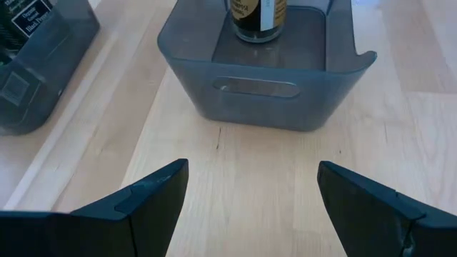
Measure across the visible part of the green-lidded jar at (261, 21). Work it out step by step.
Actual size ≈ 5.2 cm
Endpoints: (233, 21), (283, 21)
Size in the image = 283 - 233 = 50 px
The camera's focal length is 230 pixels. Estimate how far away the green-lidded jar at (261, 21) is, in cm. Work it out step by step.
Depth = focal length · actual size / size in the image = 230 · 5.2 / 50 = 23.9 cm
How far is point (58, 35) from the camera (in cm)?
24.0
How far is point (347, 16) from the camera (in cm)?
19.4
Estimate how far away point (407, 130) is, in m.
0.191
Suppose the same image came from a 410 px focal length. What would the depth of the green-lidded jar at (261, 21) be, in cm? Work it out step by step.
Depth = focal length · actual size / size in the image = 410 · 5.2 / 50 = 42.6 cm
